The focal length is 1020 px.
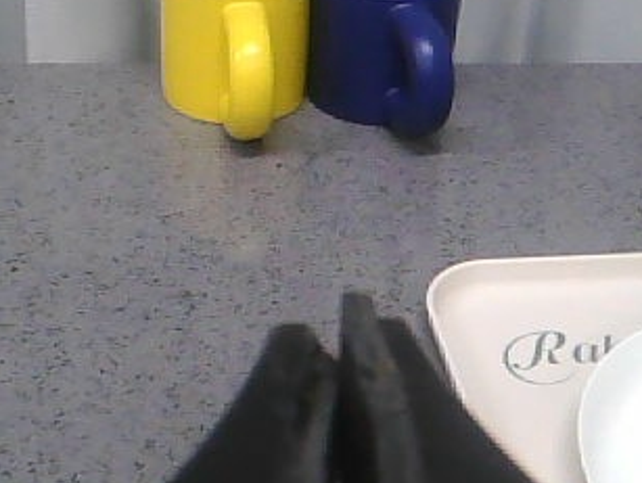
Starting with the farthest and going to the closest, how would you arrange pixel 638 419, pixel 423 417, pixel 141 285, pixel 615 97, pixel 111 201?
1. pixel 615 97
2. pixel 111 201
3. pixel 141 285
4. pixel 638 419
5. pixel 423 417

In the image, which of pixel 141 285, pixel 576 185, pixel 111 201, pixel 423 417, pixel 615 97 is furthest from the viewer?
pixel 615 97

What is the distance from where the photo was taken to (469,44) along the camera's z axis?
0.676 metres

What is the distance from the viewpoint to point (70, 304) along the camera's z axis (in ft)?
1.461

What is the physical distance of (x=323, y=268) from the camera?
1.560 ft

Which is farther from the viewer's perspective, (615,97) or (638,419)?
(615,97)

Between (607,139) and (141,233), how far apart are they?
0.280 meters

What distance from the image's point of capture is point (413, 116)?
559 millimetres

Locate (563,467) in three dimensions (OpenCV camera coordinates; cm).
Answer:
(8.8, 8.1, 38.0)

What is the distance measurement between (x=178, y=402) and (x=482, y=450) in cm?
31.9

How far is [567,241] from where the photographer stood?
0.504 meters

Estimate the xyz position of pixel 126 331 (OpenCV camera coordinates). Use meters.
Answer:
(-0.081, 0.037, 0.432)

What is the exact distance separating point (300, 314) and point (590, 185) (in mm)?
195

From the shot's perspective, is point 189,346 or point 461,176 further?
point 461,176

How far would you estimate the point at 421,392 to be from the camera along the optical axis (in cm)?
10.1

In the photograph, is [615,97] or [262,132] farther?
[615,97]

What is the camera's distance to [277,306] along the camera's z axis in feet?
1.478

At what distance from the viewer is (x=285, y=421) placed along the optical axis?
3.77 inches

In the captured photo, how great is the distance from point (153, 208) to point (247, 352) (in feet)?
0.393

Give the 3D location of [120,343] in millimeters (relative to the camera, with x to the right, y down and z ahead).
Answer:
(-82, 42, 426)

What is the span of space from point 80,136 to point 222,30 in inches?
3.96

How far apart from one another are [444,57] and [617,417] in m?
0.224

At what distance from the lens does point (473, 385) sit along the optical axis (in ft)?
1.352
